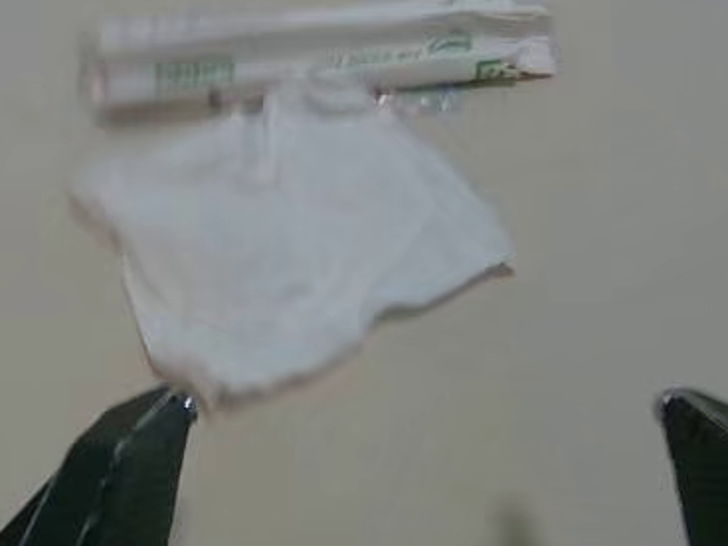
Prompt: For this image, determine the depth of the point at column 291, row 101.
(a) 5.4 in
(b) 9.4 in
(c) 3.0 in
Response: (b)

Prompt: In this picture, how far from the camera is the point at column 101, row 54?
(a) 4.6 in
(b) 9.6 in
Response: (b)

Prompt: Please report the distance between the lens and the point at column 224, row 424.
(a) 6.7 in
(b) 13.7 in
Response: (a)

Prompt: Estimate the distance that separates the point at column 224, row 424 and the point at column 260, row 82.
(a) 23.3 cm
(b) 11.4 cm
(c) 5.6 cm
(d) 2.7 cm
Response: (b)

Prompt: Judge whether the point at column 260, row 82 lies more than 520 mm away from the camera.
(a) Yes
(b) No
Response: (b)

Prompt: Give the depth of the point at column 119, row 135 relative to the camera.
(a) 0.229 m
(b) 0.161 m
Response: (a)

